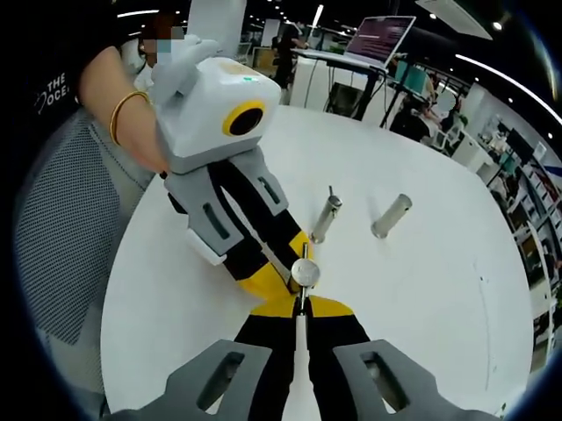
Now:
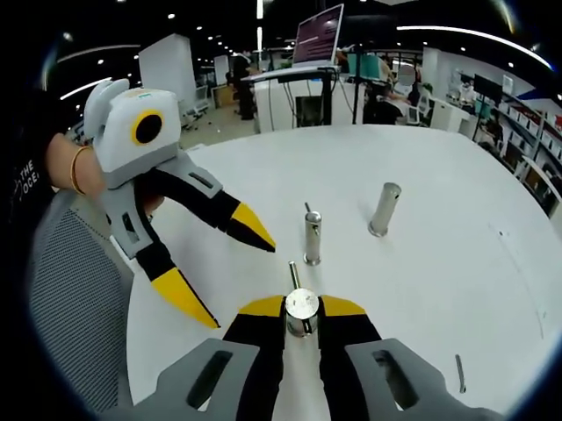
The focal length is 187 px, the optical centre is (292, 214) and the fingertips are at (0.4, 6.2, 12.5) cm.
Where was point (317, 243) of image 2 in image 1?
[327, 224]
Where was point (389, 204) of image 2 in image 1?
[397, 213]
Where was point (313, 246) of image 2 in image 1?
[323, 226]
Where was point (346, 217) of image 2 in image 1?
[356, 210]
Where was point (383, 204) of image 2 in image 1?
[392, 211]
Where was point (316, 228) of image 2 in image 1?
[334, 211]
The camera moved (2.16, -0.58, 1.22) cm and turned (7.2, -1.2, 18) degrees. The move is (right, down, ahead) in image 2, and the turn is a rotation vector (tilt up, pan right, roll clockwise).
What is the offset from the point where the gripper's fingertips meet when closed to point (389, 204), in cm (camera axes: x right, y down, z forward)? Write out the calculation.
In image 1: (397, 213)
Lens distortion: too large to triangulate
Estimated depth ≈ 17.3 cm
Right of the camera ≈ 9.9 cm
Down from the camera ≈ -1.0 cm
From the fingertips = (right, down, depth) - fingertips = (9.9, -1.0, 17.3) - (0.4, 6.2, 12.5) = (9.5, -7.2, 4.8) cm
Would the fingertips close on that exact spot? no
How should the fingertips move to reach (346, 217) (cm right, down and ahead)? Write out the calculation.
In image 1: (356, 210)
Lens distortion: too large to triangulate
Estimated depth ≈ 23.0 cm
Right of the camera ≈ 6.8 cm
Down from the camera ≈ 0.3 cm
From the fingertips = (right, down, depth) - fingertips = (6.8, 0.3, 23.0) - (0.4, 6.2, 12.5) = (6.4, -5.9, 10.5) cm
Would the fingertips close on that exact spot? no
